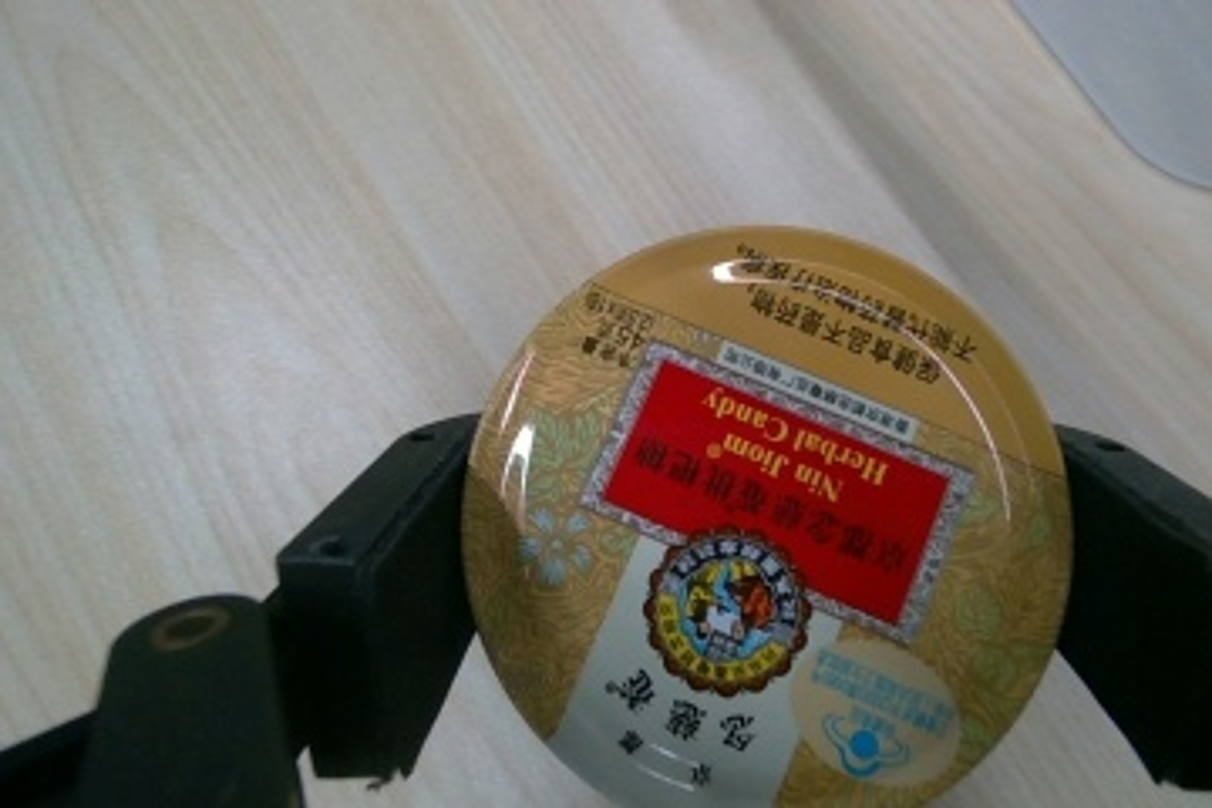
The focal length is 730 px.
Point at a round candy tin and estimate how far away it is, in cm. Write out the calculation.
Position in the image: (765, 547)
Opposite edges: (466, 516), (1068, 516)
Size in pixels = 1068 - 466 = 602 px
True size ≈ 6.6 cm
Depth = focal length · true size / size in pixels = 730 · 6.6 / 602 = 8.0 cm
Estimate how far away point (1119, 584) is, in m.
0.077
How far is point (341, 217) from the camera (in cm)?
14.2
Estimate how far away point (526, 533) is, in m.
0.079
